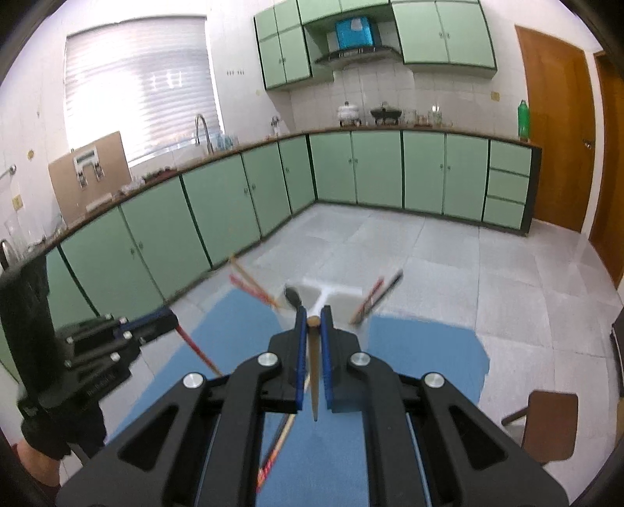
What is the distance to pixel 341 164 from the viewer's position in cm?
217.0

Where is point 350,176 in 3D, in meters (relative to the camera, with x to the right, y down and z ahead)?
(0.360, -0.754, 2.188)

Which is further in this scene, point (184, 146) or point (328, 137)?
point (328, 137)

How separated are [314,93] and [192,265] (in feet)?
7.66

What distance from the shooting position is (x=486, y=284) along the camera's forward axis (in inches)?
44.73

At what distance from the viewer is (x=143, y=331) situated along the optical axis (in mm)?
152

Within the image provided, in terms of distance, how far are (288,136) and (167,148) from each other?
1.08 m

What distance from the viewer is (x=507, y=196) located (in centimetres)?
139.8

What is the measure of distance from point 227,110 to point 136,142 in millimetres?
970

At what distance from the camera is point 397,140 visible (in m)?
1.74

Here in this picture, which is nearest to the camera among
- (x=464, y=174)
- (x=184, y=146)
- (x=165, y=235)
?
(x=165, y=235)

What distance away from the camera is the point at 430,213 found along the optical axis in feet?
6.30

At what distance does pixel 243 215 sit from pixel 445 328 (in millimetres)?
1616

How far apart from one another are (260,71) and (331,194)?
1.69m

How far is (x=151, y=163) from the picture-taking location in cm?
150.8

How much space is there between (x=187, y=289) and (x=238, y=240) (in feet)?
1.77

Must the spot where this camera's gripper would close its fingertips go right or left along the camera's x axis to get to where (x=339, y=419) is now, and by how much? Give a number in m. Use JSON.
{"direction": "right", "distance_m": 0.040}

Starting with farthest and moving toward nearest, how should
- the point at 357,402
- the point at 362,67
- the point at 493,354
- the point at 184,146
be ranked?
the point at 362,67
the point at 184,146
the point at 493,354
the point at 357,402

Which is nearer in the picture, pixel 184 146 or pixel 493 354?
pixel 493 354

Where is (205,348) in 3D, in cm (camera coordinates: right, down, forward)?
(-22.9, 19.9, 44.9)

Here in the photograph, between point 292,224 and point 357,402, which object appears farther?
point 292,224

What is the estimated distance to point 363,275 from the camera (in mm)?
1425

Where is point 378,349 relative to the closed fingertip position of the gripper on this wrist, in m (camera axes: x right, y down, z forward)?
(0.119, 0.134, 0.270)

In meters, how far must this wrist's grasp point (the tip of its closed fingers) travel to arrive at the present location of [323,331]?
0.03

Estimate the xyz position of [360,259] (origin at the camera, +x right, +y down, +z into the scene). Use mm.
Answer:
(318, 26, 1573)

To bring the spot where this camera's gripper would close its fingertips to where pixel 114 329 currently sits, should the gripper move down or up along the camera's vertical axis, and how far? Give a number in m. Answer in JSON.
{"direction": "down", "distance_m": 0.028}

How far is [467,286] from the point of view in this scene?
1.17 m
